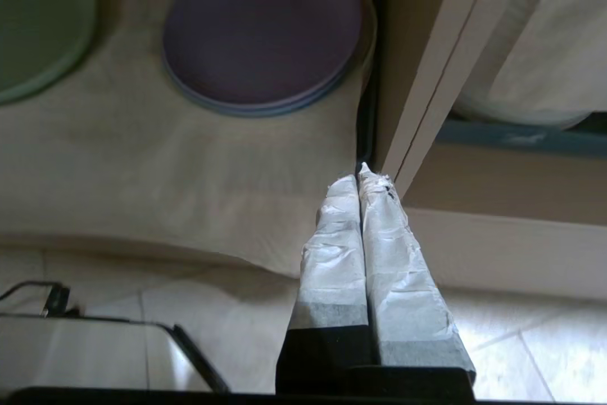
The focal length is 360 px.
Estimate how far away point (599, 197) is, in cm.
36.3
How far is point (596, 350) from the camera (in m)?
0.748
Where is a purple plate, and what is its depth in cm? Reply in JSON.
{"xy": [259, 48], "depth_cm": 33.8}
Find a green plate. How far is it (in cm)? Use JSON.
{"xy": [17, 50], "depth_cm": 35.1}
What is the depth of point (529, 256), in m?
0.431
